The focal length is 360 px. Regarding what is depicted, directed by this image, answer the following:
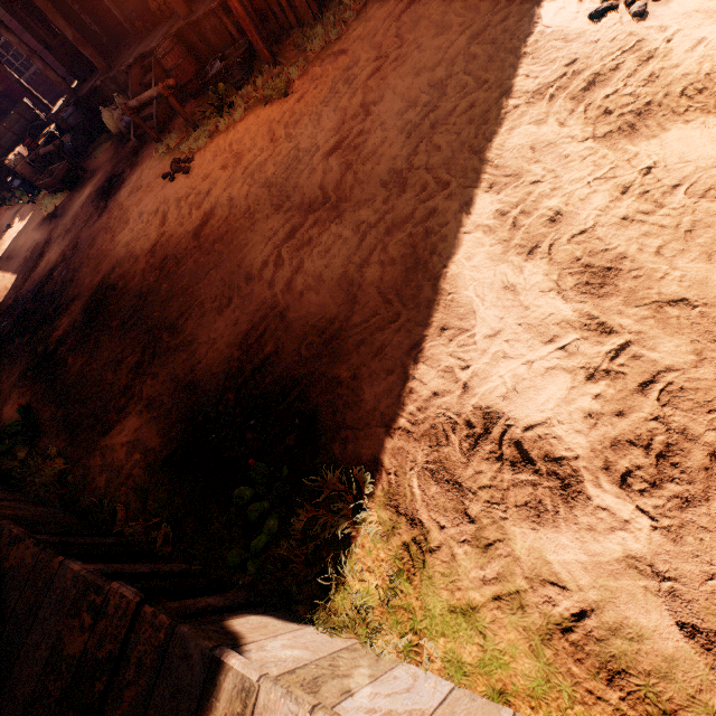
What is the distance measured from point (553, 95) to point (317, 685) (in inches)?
174

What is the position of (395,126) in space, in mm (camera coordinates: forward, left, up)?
(4090, -428, 2639)

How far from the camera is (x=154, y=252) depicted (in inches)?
226

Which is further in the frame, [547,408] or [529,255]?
[529,255]

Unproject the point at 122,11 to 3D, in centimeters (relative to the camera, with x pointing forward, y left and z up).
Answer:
(1004, 660, 971)

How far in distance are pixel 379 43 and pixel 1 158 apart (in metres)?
15.5

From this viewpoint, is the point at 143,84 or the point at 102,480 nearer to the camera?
the point at 102,480

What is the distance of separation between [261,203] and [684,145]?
14.0ft

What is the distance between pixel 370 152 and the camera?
13.4 ft

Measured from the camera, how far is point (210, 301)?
4285 mm

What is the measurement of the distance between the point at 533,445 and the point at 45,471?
5.25 metres

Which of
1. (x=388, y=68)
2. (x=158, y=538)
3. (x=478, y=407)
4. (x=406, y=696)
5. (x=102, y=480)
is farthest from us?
(x=388, y=68)

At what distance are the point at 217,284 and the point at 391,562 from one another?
3.63 metres

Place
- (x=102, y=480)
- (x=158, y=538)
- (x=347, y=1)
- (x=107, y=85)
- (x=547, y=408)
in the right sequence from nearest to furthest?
(x=547, y=408) → (x=158, y=538) → (x=102, y=480) → (x=347, y=1) → (x=107, y=85)

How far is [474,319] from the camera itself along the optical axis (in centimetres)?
255

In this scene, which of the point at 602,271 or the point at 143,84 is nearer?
the point at 602,271

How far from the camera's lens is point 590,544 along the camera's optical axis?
5.70 feet

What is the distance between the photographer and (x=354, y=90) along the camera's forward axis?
16.2 feet

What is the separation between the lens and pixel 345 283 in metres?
3.35

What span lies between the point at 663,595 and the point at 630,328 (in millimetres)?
1326

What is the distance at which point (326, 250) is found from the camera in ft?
12.1

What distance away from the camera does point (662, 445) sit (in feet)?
5.78

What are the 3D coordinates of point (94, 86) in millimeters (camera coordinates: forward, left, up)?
(10289, 7572, 7797)
